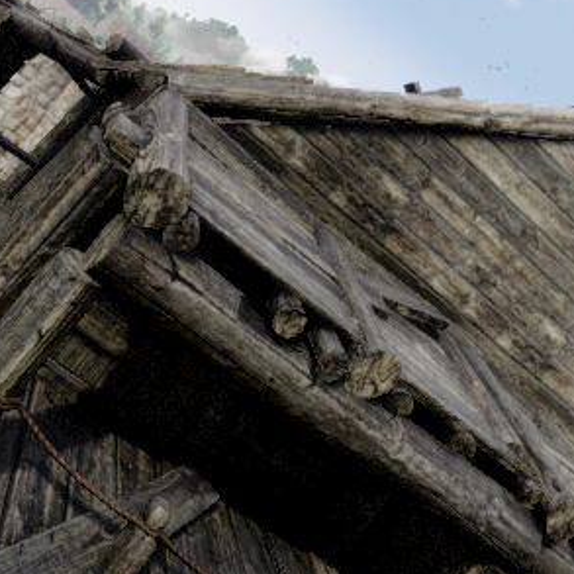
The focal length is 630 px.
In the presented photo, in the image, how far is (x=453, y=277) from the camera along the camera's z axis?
8053mm

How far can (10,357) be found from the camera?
4.06 m

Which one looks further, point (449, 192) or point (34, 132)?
point (34, 132)

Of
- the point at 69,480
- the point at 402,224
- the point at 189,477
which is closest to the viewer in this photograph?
the point at 69,480

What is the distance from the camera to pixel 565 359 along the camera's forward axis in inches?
351

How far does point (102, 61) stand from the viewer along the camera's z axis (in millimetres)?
6114

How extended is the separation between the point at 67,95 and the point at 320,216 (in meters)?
18.0

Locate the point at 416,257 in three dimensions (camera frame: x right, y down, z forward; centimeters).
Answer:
(153, -42, 782)

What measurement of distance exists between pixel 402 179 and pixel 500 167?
1236 millimetres

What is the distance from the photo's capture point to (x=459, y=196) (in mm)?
7692

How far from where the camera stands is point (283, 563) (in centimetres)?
726

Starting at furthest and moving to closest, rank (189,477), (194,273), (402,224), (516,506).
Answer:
(402,224) → (189,477) → (516,506) → (194,273)

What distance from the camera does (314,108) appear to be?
668 centimetres

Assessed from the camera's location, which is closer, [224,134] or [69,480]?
[69,480]

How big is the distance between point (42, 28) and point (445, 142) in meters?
6.64

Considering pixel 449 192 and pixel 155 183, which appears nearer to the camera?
pixel 155 183

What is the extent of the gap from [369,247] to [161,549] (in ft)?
12.8

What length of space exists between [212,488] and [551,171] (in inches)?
212

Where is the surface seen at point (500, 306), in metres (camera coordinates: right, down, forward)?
(2.63, 0.16, 8.38)

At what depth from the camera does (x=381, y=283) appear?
713cm

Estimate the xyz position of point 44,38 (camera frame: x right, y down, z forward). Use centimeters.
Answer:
(-382, -394, 905)

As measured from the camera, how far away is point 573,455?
8.22 meters

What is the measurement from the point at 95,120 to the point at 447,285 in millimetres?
6173
